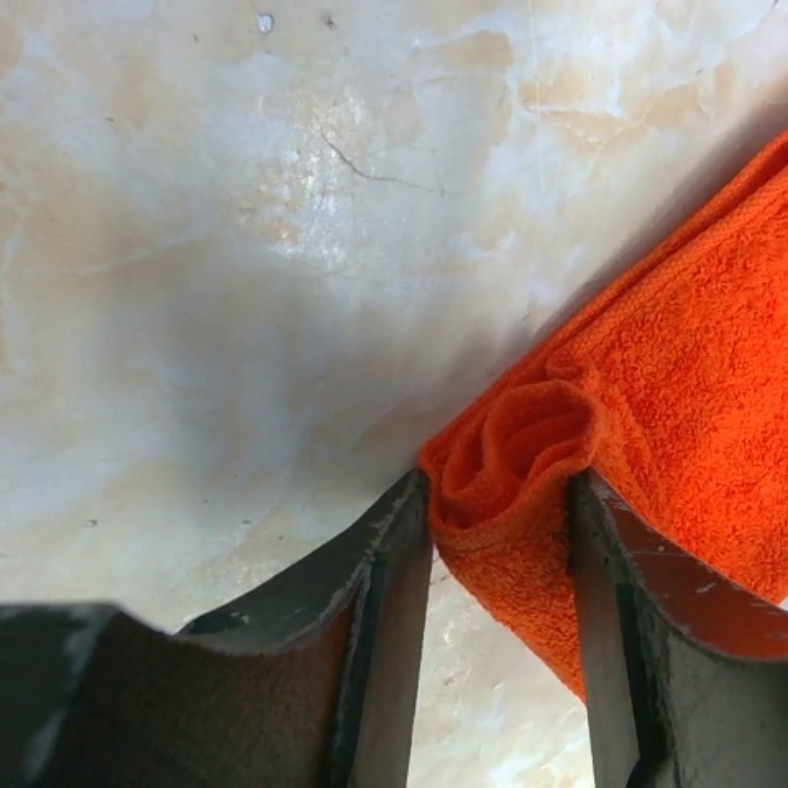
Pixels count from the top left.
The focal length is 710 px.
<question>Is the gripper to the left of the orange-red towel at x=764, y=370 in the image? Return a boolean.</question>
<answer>true</answer>
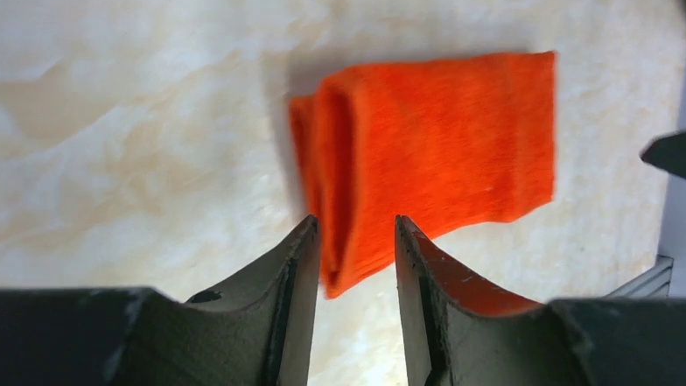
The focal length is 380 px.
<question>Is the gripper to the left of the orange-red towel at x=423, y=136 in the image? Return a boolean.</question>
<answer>true</answer>
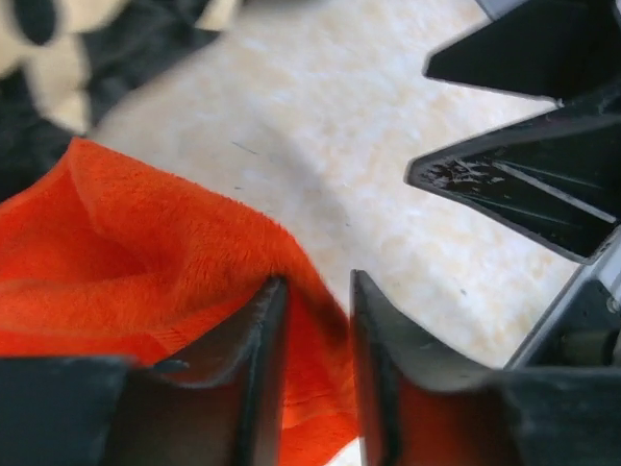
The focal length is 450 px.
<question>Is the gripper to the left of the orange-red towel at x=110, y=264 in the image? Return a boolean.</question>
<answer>false</answer>
